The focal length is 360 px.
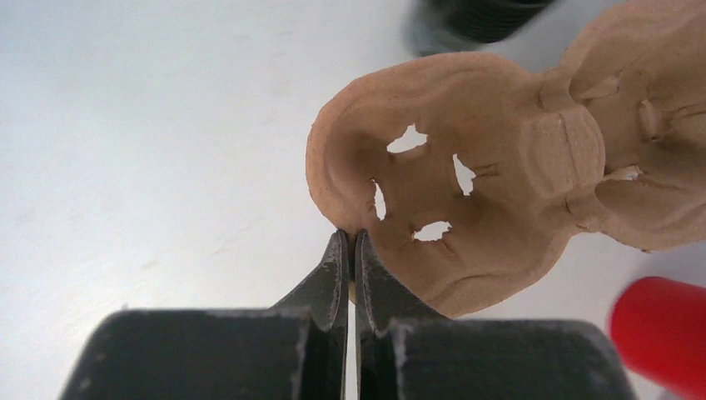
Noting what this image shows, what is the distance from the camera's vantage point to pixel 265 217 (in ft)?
1.059

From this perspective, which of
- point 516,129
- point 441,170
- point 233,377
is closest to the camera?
point 233,377

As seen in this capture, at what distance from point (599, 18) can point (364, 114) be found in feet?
0.352

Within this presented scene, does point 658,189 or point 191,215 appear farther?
point 191,215

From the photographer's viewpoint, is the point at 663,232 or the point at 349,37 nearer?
the point at 663,232

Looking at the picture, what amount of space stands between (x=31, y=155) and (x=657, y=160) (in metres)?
0.435

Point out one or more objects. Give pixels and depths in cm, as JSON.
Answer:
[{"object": "brown pulp cup carrier", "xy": [508, 217], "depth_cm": 16.2}, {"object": "dark cup", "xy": [474, 15], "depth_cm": 23.5}]

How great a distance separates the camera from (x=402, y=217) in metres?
0.176

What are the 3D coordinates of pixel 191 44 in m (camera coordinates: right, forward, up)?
(-0.143, 0.310, 0.135)

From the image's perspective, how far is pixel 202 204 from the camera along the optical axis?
0.315 meters

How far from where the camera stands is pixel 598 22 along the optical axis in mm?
150

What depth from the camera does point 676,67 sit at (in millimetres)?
167

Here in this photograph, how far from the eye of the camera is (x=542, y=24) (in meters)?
0.356

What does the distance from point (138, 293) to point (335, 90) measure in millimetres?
250

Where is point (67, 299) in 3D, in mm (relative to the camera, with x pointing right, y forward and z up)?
(-244, 301, -84)

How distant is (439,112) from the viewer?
0.518 feet

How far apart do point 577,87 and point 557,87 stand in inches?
0.85

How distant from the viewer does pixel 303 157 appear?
32.7 centimetres
